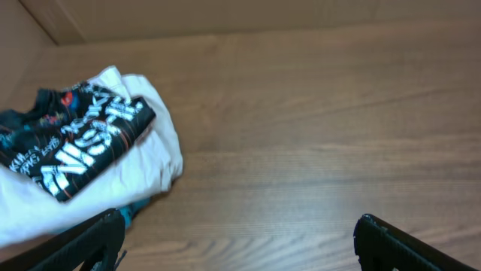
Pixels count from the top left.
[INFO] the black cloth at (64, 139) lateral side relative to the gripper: left
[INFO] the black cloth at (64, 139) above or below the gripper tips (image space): above
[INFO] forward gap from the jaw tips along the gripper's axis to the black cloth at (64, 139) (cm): 24.8
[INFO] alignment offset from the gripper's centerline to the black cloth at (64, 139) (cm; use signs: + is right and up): -26.2, -9.0
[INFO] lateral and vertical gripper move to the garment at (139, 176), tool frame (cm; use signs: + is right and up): -15.7, -14.9
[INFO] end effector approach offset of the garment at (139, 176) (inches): 9.4
